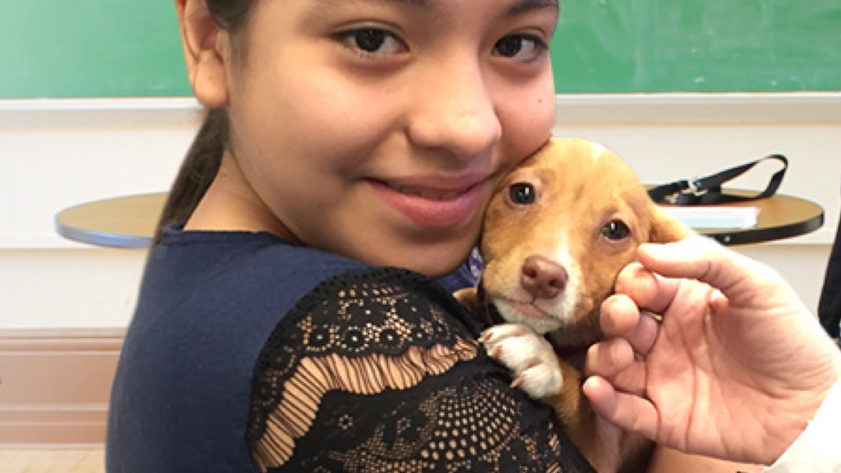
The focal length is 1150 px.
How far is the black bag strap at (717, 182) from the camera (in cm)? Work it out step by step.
Endpoints: (653, 200), (789, 163)
Actual span ≈ 32.5 cm
Span in the image = √((789 − 653)² + (200 − 163)²) = 141 px
Depth = focal length × actual span / span in the image = 1150 × 32.5 / 141 = 265.1 cm
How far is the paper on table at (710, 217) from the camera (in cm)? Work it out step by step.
Endpoints: (663, 211), (760, 211)
Actual span ≈ 20.3 cm
Span in the image = 760 − 663 = 97 px
Depth = focal length × actual span / span in the image = 1150 × 20.3 / 97 = 240.7 cm
